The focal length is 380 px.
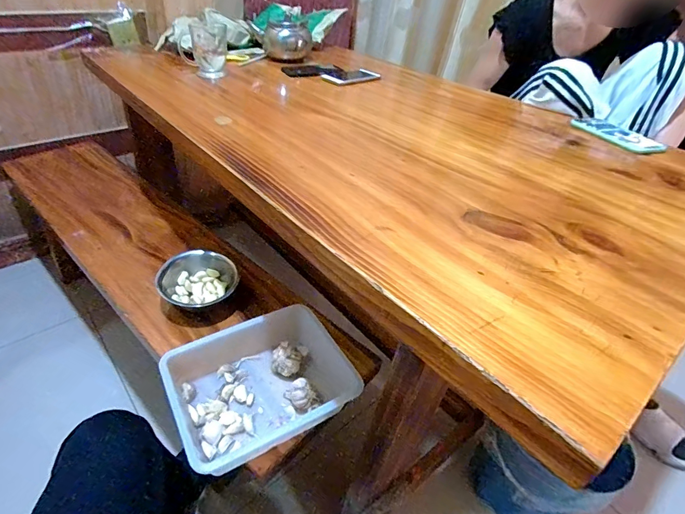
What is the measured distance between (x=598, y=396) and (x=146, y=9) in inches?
58.87

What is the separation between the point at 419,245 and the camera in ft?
1.455

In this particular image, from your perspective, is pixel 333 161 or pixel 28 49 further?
pixel 28 49

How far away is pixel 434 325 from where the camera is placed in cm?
35.1

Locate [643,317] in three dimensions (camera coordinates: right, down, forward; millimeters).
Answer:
(281, 57, 396)

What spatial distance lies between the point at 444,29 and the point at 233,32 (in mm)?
916

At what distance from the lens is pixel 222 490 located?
86.2 cm

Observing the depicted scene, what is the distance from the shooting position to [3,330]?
1.063 meters

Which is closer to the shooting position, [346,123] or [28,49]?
[346,123]

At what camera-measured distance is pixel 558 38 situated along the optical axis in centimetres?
108.7

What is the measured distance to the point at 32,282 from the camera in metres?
1.247

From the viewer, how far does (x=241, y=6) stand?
1308mm

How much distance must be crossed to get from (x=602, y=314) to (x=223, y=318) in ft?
1.980

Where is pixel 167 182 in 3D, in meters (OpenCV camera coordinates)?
(-0.506, -0.215, 1.054)

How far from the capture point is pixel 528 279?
0.420 metres

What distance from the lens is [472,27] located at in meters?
1.542

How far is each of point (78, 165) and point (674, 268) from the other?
1.610 m

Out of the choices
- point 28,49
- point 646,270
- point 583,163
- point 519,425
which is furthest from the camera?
point 28,49

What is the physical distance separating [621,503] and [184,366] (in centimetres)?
109.9

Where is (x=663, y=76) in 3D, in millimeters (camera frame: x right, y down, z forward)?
(737, -420, 974)

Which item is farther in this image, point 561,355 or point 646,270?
point 646,270

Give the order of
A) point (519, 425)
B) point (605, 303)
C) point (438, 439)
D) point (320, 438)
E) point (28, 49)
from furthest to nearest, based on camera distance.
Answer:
1. point (28, 49)
2. point (320, 438)
3. point (438, 439)
4. point (605, 303)
5. point (519, 425)

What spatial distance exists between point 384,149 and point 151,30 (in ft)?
3.543
